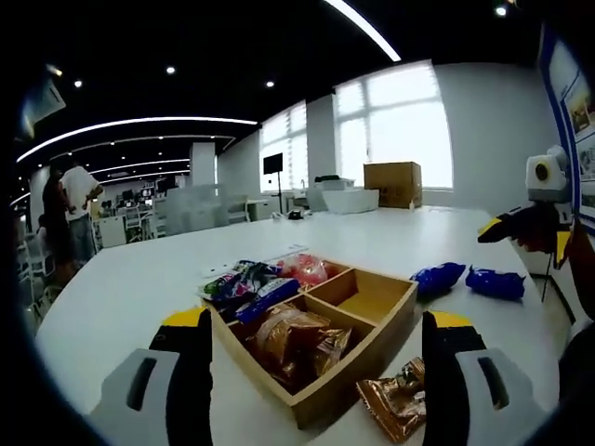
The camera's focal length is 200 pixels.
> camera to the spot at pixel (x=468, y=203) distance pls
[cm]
173.0 centimetres
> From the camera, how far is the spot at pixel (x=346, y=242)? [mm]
596 millimetres
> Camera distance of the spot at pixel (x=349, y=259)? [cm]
44.5 centimetres
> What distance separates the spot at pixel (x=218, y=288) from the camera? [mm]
198 millimetres
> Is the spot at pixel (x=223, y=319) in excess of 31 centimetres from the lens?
no
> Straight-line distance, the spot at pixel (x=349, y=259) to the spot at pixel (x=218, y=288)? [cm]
31.4 centimetres
